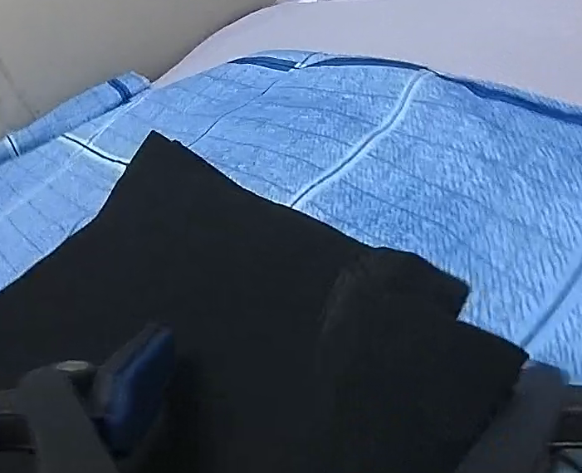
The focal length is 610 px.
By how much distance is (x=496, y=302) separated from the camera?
0.553 ft

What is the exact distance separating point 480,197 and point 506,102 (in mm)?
56

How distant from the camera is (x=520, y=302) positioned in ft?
0.540

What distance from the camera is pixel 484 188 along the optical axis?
0.203 m

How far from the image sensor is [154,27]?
0.546m

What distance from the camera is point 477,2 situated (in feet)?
1.184

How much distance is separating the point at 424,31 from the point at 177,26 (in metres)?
0.289

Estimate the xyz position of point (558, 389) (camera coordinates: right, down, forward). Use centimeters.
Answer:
(4.1, 2.4, 8.7)

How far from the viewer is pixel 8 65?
1.597ft

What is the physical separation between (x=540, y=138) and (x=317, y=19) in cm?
28.9

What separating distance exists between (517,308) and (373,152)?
101 mm

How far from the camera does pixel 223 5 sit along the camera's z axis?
58.1 centimetres

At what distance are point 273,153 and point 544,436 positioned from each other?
0.211 meters

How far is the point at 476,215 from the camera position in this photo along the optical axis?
197mm

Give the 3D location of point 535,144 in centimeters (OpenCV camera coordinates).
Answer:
(8.8, -3.2, 20.8)

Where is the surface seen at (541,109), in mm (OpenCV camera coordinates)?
(98, -48, 224)

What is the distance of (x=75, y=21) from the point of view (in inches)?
20.11

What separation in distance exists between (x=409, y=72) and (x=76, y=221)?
7.03 inches
